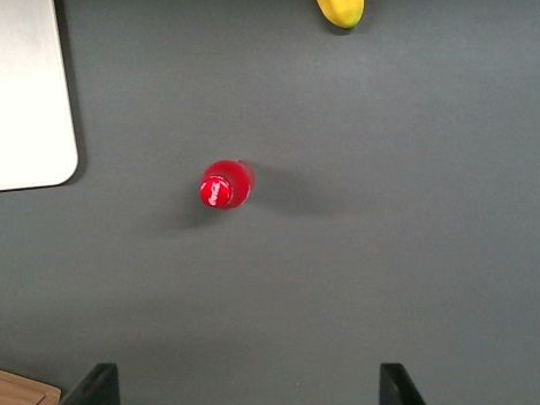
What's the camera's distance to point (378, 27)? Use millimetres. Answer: 552
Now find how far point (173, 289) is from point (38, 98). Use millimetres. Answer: 299
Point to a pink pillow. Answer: No pink pillow visible.
